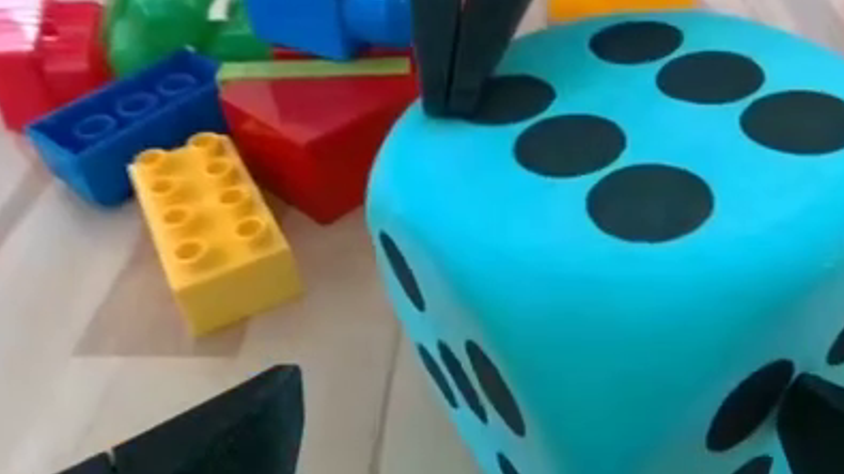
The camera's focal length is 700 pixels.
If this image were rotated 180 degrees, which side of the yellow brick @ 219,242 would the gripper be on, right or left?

left

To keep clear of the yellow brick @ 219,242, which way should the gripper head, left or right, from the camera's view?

right

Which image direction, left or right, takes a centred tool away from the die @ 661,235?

left

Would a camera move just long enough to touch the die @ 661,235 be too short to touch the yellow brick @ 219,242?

yes

